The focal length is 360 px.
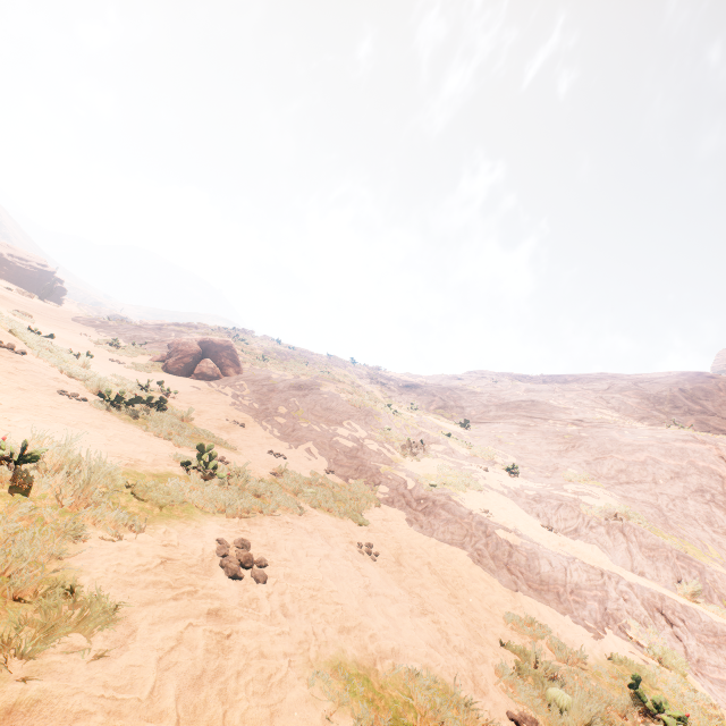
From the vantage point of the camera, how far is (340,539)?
6.62 m

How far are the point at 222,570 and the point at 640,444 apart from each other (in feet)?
64.6

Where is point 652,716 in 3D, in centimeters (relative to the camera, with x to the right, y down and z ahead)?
(405, 494, 507)

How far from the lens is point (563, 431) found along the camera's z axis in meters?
19.4

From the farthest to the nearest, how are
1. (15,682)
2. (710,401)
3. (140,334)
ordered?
1. (710,401)
2. (140,334)
3. (15,682)

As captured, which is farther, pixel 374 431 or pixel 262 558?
pixel 374 431

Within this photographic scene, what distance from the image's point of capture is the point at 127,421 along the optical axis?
7.52 metres

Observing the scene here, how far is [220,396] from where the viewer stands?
16078 mm

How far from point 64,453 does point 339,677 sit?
3.44 metres

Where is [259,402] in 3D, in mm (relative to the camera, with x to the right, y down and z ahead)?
(-4687, 1767, 16391)

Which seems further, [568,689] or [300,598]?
[568,689]

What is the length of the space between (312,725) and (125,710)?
3.71 feet

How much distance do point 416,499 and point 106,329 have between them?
81.6ft

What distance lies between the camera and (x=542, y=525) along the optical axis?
34.9 feet

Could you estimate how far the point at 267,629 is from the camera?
117 inches

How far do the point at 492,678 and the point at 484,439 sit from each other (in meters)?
15.3

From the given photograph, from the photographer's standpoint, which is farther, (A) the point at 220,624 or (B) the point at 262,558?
(B) the point at 262,558

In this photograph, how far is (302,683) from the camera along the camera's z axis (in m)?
2.61

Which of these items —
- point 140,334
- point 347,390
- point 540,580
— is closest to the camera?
point 540,580

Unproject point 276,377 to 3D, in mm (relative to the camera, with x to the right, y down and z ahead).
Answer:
(-4789, 782, 20031)

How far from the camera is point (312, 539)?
590cm

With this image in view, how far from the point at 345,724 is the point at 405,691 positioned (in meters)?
0.94

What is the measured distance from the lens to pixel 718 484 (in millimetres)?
14492
